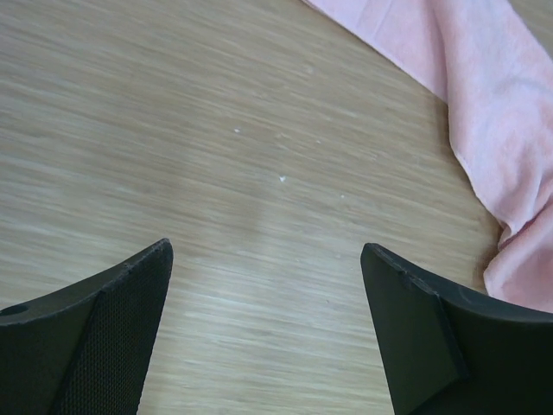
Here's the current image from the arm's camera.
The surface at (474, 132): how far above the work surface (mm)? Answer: 17
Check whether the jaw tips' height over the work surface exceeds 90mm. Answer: Yes.
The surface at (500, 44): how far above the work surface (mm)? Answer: 30
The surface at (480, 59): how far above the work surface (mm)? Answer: 36
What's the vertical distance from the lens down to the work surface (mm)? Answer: 326
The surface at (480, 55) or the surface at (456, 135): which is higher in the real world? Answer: surface at (480, 55)
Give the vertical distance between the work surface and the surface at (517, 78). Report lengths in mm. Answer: 20
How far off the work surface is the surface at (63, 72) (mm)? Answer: 0
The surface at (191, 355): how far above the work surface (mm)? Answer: 0
